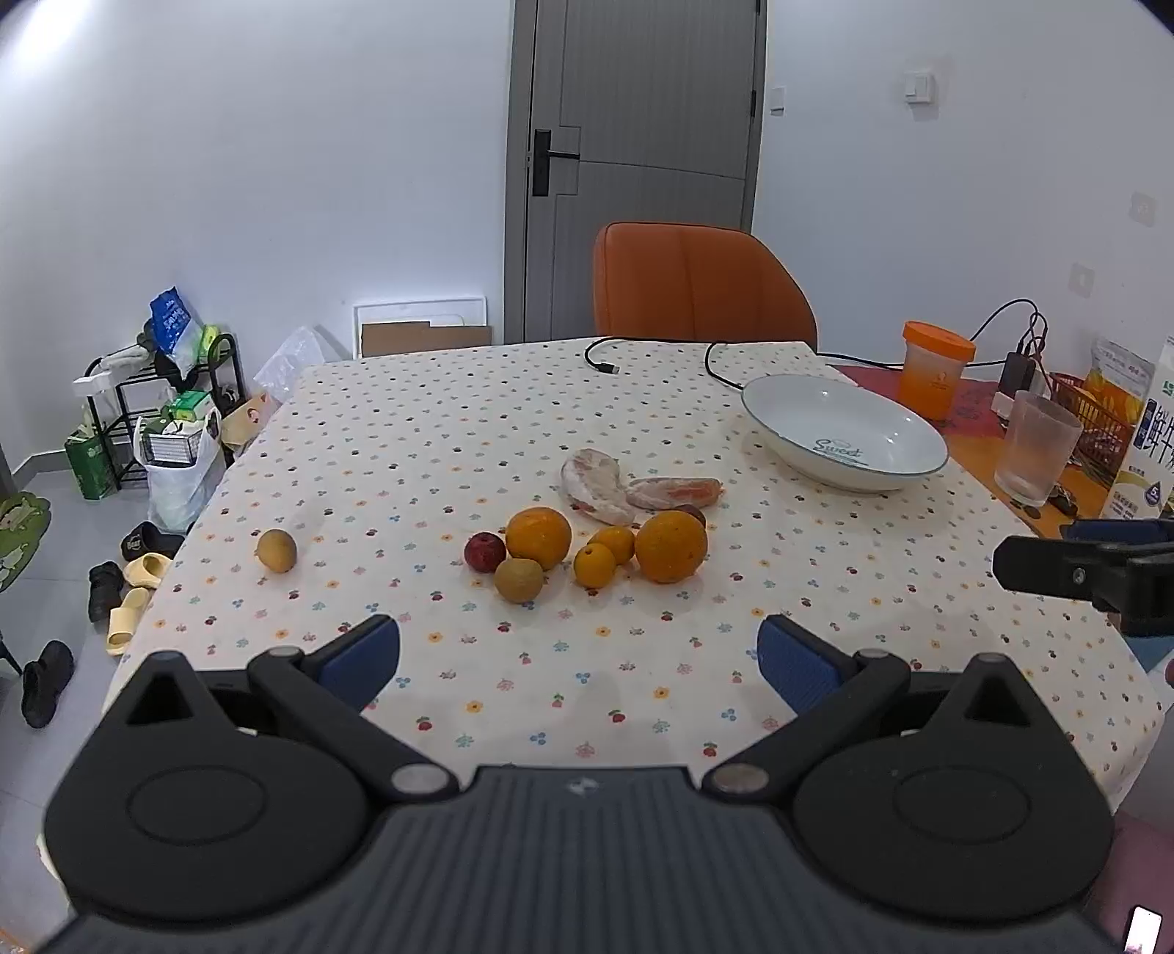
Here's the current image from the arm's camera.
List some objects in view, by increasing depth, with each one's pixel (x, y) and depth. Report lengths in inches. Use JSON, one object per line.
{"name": "brown round fruit", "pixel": [517, 580], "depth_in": 11.8}
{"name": "brown round fruit", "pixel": [276, 549], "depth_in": 11.9}
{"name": "orange fruit", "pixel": [670, 546], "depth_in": 12.3}
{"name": "orange fruit", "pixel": [594, 565], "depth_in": 12.4}
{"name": "orange fruit", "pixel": [542, 535], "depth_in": 12.6}
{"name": "brown round fruit", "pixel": [483, 552], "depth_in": 12.7}
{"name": "orange fruit", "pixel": [620, 541], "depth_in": 13.1}
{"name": "clear plastic cup", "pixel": [1041, 436], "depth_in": 15.7}
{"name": "white plate", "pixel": [843, 435], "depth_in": 20.2}
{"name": "orange plastic jar", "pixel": [936, 358], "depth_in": 22.4}
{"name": "brown leather chair", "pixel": [682, 282], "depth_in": 34.9}
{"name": "black shoe", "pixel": [146, 538], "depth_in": 52.9}
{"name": "white plastic bag", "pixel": [177, 496], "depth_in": 55.5}
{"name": "white plastic bag", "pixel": [302, 349], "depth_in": 62.3}
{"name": "black metal rack", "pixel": [223, 348], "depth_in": 63.2}

